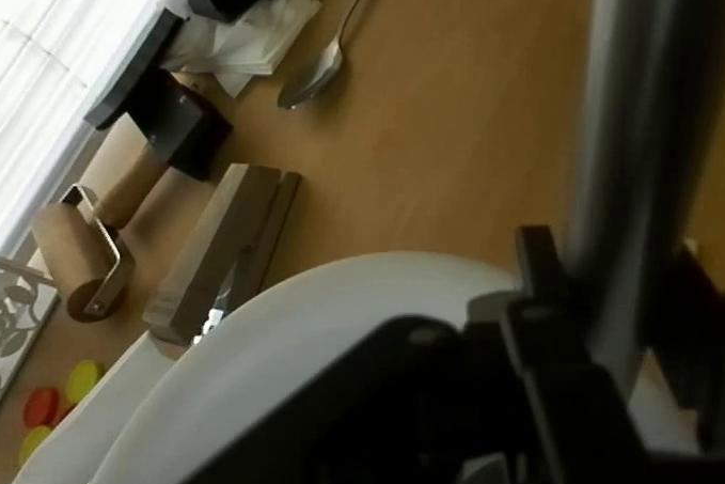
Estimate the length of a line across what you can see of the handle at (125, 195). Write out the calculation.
Actual span: about 7.2 cm
Edge pixels: (103, 223), (158, 157)
Span in the image = sqrt((158 - 103)^2 + (223 - 157)^2) = 86 px
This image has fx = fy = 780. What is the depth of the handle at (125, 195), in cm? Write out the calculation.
Distance = focal length * actual span / span in the image = 780 * 7.2 / 86 = 65.3 cm
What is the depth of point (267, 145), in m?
0.603
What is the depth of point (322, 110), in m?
0.585
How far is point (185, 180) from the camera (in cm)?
63.7
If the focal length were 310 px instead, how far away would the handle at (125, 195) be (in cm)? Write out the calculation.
Distance = focal length * actual span / span in the image = 310 * 7.2 / 86 = 26.0 cm
